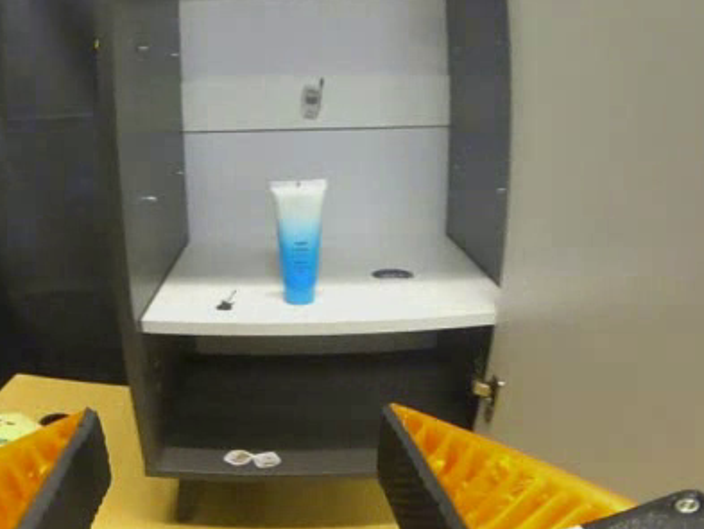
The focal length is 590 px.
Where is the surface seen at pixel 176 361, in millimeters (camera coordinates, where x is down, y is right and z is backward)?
(133, -197, -650)

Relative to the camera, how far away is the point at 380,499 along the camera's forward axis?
69.9cm

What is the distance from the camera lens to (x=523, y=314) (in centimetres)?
49.2

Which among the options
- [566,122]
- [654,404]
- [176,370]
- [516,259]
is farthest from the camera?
[176,370]

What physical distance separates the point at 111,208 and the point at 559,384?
391mm

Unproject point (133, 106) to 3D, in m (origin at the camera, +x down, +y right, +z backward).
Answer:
(-0.156, -0.190, -0.470)

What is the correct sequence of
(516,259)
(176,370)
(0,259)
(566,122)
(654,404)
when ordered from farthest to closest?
1. (0,259)
2. (176,370)
3. (516,259)
4. (566,122)
5. (654,404)

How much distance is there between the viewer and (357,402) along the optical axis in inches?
27.61

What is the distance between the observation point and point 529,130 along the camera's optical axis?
466 mm

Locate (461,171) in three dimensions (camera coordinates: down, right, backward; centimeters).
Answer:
(-12.4, 13.4, -69.3)

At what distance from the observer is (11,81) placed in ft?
2.930

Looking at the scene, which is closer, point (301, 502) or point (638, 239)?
point (638, 239)

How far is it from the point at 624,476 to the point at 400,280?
0.339 metres

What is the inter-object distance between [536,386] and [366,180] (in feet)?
1.277

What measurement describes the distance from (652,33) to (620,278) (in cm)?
17.0

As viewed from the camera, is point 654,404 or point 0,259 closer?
point 654,404

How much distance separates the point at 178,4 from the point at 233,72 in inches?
4.85

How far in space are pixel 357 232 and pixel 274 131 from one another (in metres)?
0.182

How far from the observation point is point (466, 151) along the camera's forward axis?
65.9 cm

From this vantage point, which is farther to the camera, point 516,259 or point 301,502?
point 301,502

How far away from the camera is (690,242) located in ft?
0.918

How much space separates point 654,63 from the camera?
28.8 centimetres

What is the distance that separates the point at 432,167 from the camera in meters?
0.745
